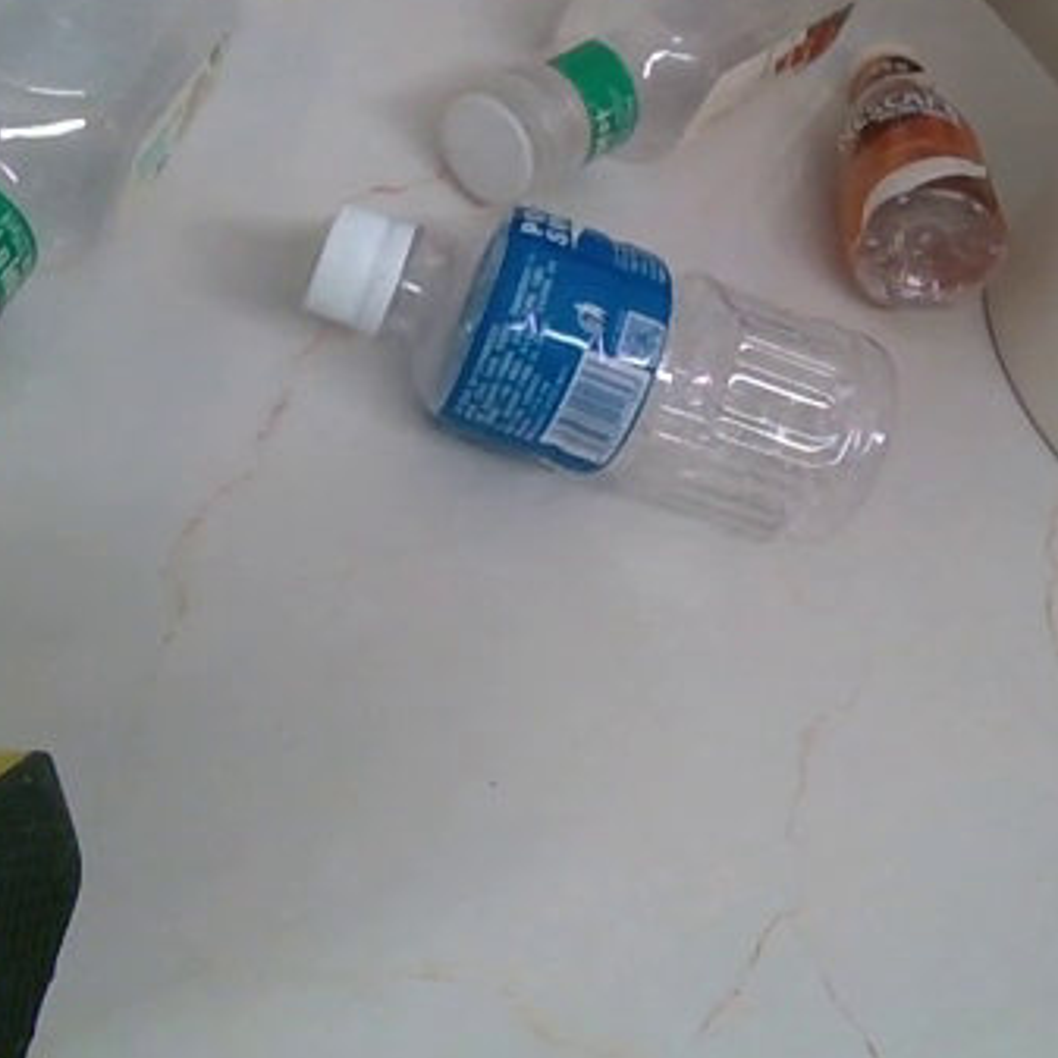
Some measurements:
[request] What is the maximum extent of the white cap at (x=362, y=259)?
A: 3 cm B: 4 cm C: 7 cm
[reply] A
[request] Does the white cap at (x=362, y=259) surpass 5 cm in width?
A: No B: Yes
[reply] A
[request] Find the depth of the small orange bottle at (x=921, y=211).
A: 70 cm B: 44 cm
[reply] B
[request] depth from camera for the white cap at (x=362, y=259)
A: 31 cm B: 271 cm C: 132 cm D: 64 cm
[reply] A
